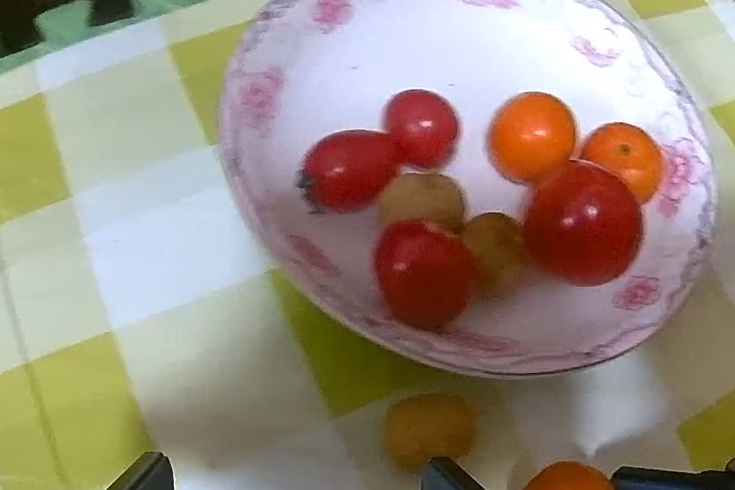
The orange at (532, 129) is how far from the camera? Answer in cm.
It's roughly 21.0 cm from the lens.
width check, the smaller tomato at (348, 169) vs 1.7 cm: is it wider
Yep.
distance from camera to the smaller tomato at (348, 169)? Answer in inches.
The camera is 8.2 in from the smaller tomato at (348, 169).
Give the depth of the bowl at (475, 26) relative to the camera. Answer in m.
The camera is 0.254 m from the bowl at (475, 26).
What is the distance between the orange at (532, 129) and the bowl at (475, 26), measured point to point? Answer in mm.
About 74 mm.
